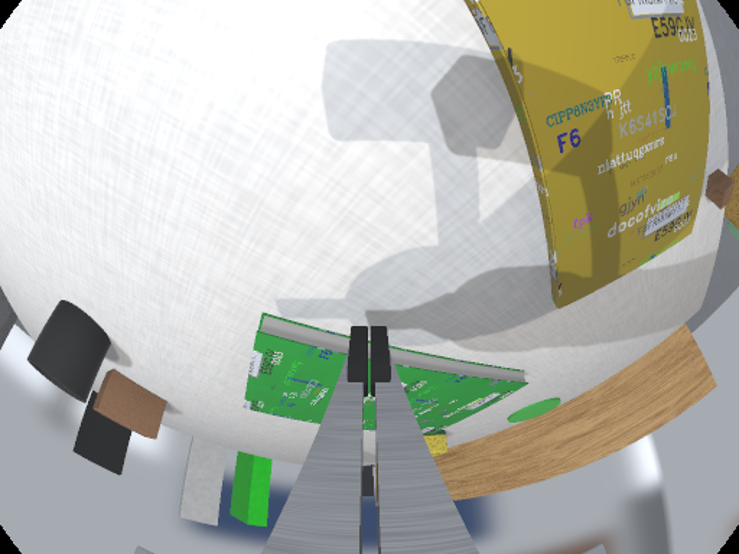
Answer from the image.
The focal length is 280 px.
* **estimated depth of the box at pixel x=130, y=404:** 26 centimeters
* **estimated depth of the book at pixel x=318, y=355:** 17 centimeters
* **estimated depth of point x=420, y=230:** 12 centimeters
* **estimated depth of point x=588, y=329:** 19 centimeters
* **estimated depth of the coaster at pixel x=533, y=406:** 32 centimeters
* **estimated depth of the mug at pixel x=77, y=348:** 15 centimeters
